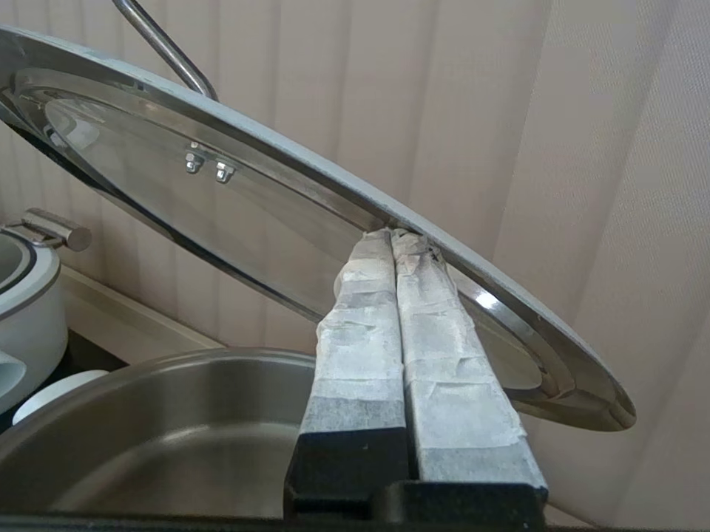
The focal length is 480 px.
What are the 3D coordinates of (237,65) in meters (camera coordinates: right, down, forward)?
(-0.113, -0.193, 0.457)

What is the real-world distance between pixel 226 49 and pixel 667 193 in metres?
0.395

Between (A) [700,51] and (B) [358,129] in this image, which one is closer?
(A) [700,51]

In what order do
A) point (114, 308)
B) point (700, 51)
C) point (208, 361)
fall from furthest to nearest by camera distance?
point (114, 308) → point (208, 361) → point (700, 51)

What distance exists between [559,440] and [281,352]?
0.799ft

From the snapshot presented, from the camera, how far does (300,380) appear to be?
42.0 cm

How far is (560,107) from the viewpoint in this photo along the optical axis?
32.4cm

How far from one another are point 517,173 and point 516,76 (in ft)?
0.221

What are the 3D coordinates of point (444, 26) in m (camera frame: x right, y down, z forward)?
(0.066, -0.176, 0.350)

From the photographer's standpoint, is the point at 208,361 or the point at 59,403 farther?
the point at 208,361

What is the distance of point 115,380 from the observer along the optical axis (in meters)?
0.364

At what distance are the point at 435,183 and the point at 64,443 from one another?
33.7 cm

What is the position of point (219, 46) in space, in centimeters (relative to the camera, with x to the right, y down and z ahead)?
(-13.3, -21.5, 46.3)

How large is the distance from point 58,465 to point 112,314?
1.127ft

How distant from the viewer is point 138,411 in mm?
376

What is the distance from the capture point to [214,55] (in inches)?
18.41

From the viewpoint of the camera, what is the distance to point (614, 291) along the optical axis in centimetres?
33.6

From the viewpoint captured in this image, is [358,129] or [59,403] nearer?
[59,403]

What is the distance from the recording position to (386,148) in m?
0.400

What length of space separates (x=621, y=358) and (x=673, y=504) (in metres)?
0.118

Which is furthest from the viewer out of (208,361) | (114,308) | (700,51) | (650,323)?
(114,308)

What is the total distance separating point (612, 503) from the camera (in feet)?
1.224

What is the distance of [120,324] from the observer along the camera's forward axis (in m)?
0.625
